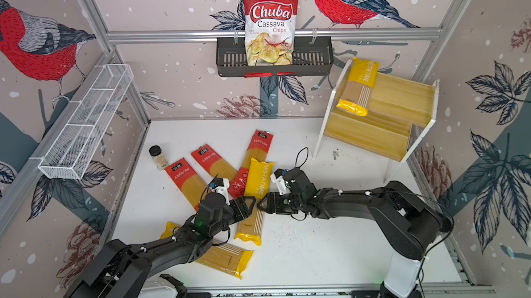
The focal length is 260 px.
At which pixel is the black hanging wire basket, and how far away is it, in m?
(312, 56), 0.962 m
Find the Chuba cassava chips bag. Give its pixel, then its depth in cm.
(269, 33), 87.8 cm
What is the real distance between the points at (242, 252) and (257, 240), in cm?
6.4
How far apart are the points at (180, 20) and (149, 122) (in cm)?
52.3
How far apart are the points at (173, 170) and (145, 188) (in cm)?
12.3
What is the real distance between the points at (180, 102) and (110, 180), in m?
0.44
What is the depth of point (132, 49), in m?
1.01
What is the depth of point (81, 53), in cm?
85.4
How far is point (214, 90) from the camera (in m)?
1.17
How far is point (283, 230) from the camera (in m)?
0.89
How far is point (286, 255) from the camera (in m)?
0.84
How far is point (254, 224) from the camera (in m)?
0.88
